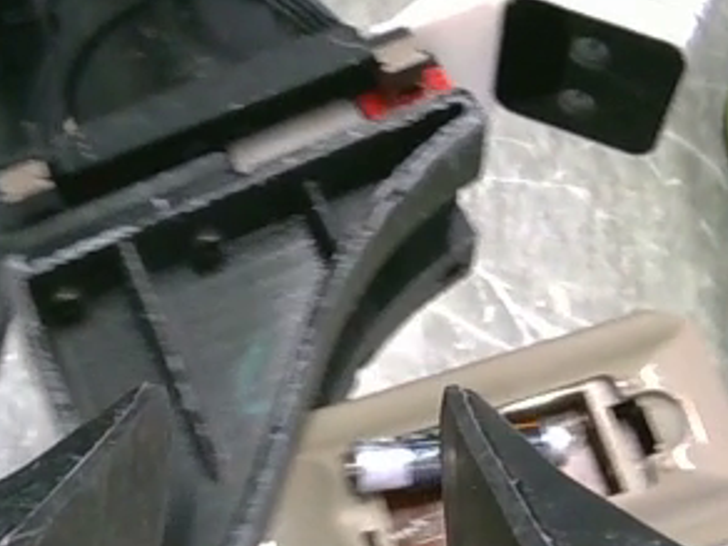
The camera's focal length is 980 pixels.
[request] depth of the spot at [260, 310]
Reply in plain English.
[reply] The spot at [260, 310] appears at a camera distance of 0.189 m.
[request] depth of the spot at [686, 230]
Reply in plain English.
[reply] The spot at [686, 230] appears at a camera distance of 0.534 m.
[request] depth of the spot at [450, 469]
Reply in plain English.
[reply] The spot at [450, 469] appears at a camera distance of 0.136 m.
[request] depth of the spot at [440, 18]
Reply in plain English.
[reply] The spot at [440, 18] appears at a camera distance of 0.209 m.
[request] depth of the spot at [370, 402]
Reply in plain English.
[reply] The spot at [370, 402] appears at a camera distance of 0.200 m.
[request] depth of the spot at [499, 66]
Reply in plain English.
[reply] The spot at [499, 66] appears at a camera distance of 0.223 m.
